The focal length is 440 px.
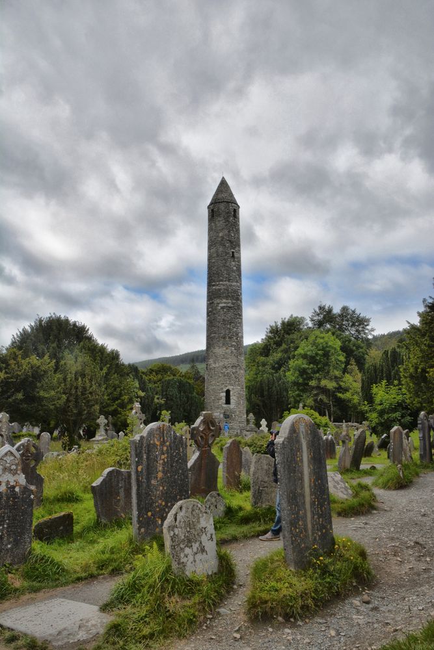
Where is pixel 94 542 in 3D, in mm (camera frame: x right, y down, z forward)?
(-1782, 3171, 6340)

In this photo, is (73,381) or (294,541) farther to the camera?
(73,381)

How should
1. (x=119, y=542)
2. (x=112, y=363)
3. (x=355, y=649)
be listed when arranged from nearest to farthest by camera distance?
(x=355, y=649)
(x=119, y=542)
(x=112, y=363)

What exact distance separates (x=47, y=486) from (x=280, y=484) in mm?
6159

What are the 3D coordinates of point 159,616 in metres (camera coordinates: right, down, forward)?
(-0.52, 2.61, 3.89)

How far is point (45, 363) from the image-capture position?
25.7 meters

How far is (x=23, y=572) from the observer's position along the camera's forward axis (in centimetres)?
514

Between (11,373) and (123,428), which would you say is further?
(123,428)

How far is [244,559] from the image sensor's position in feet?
18.0

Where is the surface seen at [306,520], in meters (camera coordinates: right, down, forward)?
(0.98, 2.12, 4.73)

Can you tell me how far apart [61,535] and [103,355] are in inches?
1266

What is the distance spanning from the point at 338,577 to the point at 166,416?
1215 centimetres

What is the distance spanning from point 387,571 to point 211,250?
1082 inches

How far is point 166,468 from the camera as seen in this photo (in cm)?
602

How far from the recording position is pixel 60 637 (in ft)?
12.4

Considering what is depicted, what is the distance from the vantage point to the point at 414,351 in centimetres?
1722

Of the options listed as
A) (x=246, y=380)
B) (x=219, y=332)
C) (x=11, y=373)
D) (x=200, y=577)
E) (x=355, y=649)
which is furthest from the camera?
(x=246, y=380)

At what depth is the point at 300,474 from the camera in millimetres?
4828

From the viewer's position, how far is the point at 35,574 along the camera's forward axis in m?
5.16

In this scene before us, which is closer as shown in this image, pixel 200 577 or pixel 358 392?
pixel 200 577

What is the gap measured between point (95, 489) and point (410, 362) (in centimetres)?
1425

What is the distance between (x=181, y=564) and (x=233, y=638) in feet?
2.77

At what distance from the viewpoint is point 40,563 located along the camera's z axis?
532 cm
